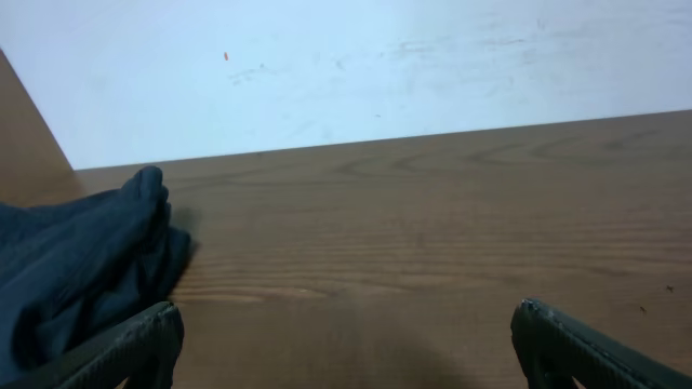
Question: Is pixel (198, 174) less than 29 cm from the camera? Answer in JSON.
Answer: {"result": false}

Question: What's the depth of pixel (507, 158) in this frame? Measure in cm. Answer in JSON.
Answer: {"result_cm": 50.7}

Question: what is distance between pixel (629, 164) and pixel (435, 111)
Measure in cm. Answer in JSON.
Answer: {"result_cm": 27.8}

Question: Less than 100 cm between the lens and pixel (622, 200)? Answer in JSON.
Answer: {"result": true}

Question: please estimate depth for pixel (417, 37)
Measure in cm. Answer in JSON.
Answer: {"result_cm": 53.0}

